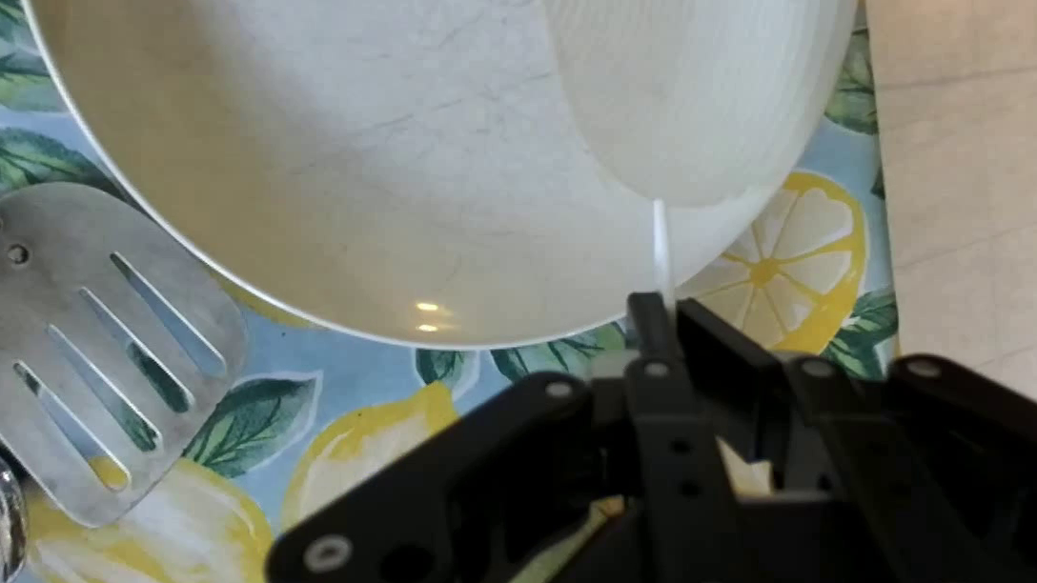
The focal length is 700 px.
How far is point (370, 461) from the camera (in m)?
0.246
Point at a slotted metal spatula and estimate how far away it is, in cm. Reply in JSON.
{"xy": [92, 337], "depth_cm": 19.9}
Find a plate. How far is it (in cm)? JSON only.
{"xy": [364, 147], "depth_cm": 21.1}
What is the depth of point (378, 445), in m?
0.245
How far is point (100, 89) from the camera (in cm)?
17.9
